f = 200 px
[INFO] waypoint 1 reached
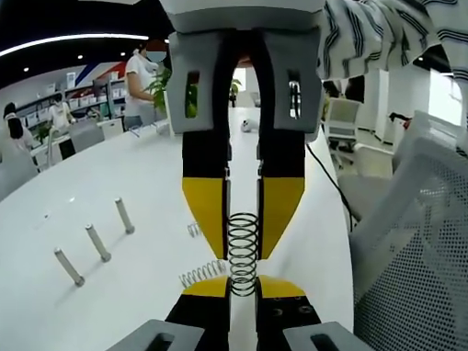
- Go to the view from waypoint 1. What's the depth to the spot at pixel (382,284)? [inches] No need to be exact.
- The spot at pixel (382,284) lies at roughly 6 inches from the camera.
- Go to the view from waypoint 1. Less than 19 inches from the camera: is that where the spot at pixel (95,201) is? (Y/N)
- Y.
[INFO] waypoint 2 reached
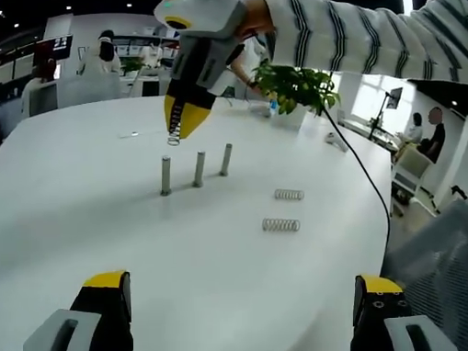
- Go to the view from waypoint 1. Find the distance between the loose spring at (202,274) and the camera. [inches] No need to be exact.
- The loose spring at (202,274) sits 7 inches from the camera.
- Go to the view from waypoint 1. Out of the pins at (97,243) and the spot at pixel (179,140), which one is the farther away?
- As for the pins at (97,243) and the spot at pixel (179,140), the farther away is the spot at pixel (179,140).
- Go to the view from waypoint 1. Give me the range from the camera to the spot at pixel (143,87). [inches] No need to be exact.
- The spot at pixel (143,87) appears at a camera distance of 49 inches.
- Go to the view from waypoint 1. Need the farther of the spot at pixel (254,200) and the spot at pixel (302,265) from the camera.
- Of the spot at pixel (254,200) and the spot at pixel (302,265), the one with the larger depth is the spot at pixel (254,200).
